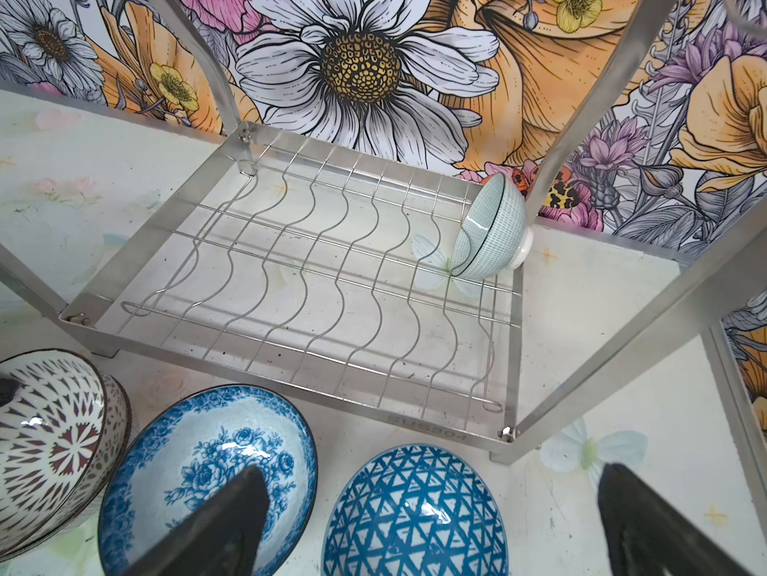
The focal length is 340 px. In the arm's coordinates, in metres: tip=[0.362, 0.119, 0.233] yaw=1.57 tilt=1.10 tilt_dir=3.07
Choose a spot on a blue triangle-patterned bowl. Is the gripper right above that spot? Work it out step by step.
Blue triangle-patterned bowl: at (413, 515)
Going straight down, the gripper lands at: (395, 524)
Offset right in the picture ≈ 0.012 m
Offset up in the picture ≈ 0.005 m
Picture right, in the arm's axes = (cos(yaw), sin(yaw)) = (cos(1.57), sin(1.57)) = (0.001, 1.000)
Picture up, in the arm's axes = (-sin(yaw), cos(yaw)) = (-1.000, 0.001)
Move = offset right * picture right + offset up * picture up = 0.012 * (0.001, 1.000) + 0.005 * (-1.000, 0.001) = (-0.005, 0.012) m
Target = tip + move = (0.362, 0.119) + (-0.005, 0.012) = (0.357, 0.131) m
Distance to move = sqrt((-0.005)^2 + 0.012^2) = 0.013 m
Lined up (within 0.02 m)? 0.013 < 0.02, so yes
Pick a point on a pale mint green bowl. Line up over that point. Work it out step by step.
Pale mint green bowl: at (491, 230)
Going straight down, the gripper lands at: (395, 524)
Offset right in the picture ≈ 0.072 m
Offset up in the picture ≈ 0.208 m
Picture right, in the arm's axes = (cos(yaw), sin(yaw)) = (cos(1.57), sin(1.57)) = (0.001, 1.000)
Picture up, in the arm's axes = (-sin(yaw), cos(yaw)) = (-1.000, 0.001)
Move = offset right * picture right + offset up * picture up = 0.072 * (0.001, 1.000) + 0.208 * (-1.000, 0.001) = (-0.208, 0.072) m
Target = tip + move = (0.362, 0.119) + (-0.208, 0.072) = (0.154, 0.191) m
Distance to move = sqrt((-0.208)^2 + 0.072^2) = 0.220 m
Lined up before the move (within 0.02 m)? 0.220 >= 0.02, so no
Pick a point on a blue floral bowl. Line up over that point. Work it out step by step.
Blue floral bowl: at (208, 468)
Going straight down, the gripper lands at: (395, 524)
Offset right in the picture ≈ -0.139 m
Offset up in the picture ≈ 0.033 m
Picture right, in the arm's axes = (cos(yaw), sin(yaw)) = (cos(1.57), sin(1.57)) = (0.001, 1.000)
Picture up, in the arm's axes = (-sin(yaw), cos(yaw)) = (-1.000, 0.001)
Move = offset right * picture right + offset up * picture up = -0.139 * (0.001, 1.000) + 0.033 * (-1.000, 0.001) = (-0.033, -0.139) m
Target = tip + move = (0.362, 0.119) + (-0.033, -0.139) = (0.329, -0.020) m
Distance to move = sqrt((-0.033)^2 + (-0.139)^2) = 0.143 m
Lined up before the move (within 0.02 m)? 0.143 >= 0.02, so no
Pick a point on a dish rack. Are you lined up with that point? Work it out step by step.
Dish rack: at (325, 282)
Going straight down, the gripper lands at: (395, 524)
Offset right in the picture ≈ -0.091 m
Offset up in the picture ≈ 0.221 m
Picture right, in the arm's axes = (cos(yaw), sin(yaw)) = (cos(1.57), sin(1.57)) = (0.001, 1.000)
Picture up, in the arm's axes = (-sin(yaw), cos(yaw)) = (-1.000, 0.001)
Move = offset right * picture right + offset up * picture up = -0.091 * (0.001, 1.000) + 0.221 * (-1.000, 0.001) = (-0.221, -0.091) m
Target = tip + move = (0.362, 0.119) + (-0.221, -0.091) = (0.141, 0.028) m
Distance to move = sqrt((-0.221)^2 + (-0.091)^2) = 0.239 m
Lined up (within 0.02 m)? 0.239 >= 0.02, so no
